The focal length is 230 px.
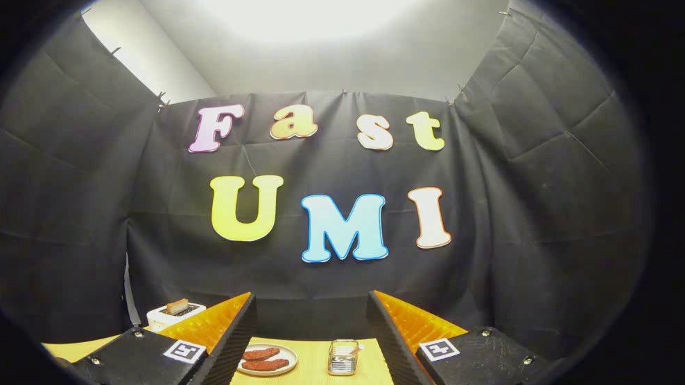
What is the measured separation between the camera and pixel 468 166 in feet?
3.10

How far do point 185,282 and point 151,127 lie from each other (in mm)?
1205

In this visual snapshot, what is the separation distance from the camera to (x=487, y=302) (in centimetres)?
67.4

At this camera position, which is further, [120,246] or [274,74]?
[274,74]

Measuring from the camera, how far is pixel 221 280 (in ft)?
2.50

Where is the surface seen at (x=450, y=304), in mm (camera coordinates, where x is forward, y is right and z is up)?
(743, 460, -504)

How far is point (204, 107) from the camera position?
113.9cm

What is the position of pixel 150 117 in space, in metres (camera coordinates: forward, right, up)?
(1.057, -1.286, 0.640)

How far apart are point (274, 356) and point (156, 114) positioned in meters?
1.77

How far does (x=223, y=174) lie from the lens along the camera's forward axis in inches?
37.31

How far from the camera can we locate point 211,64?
7.745 ft

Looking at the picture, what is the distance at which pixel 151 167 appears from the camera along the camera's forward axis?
95.6 cm

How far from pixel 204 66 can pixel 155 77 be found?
0.99 meters

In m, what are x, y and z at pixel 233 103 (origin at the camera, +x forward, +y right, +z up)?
(1.146, -0.627, 0.627)

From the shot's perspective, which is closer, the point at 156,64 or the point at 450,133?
the point at 450,133

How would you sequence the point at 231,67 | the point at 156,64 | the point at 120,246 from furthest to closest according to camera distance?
1. the point at 231,67
2. the point at 156,64
3. the point at 120,246

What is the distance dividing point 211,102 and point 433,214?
4.711ft

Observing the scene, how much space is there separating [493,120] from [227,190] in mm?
1251

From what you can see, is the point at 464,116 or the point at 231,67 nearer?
the point at 464,116

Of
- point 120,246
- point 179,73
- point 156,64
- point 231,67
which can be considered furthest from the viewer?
point 231,67

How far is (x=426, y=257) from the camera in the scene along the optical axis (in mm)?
820

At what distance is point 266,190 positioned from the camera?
915mm

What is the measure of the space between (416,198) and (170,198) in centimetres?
115.1
